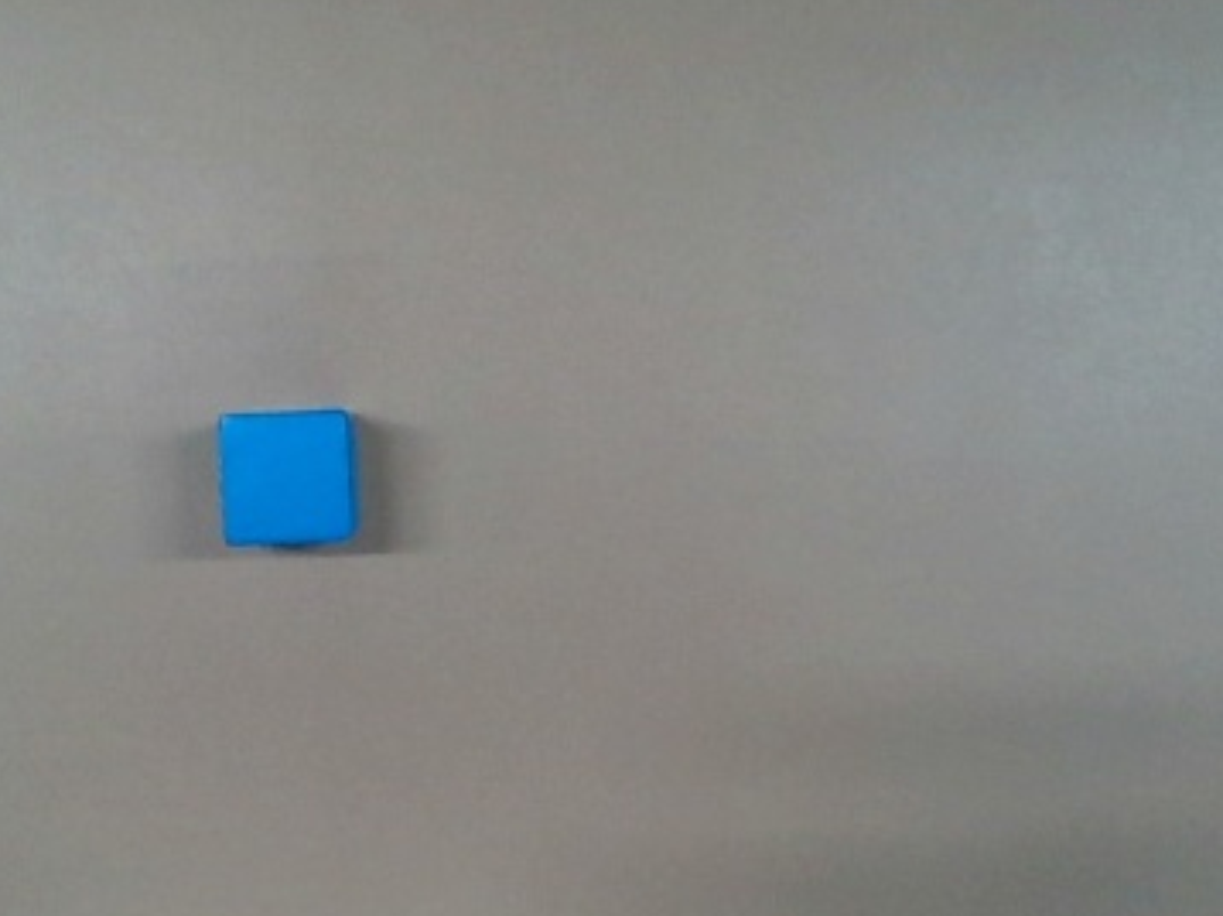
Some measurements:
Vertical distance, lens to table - 543 millimetres
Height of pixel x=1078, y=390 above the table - 0 millimetres
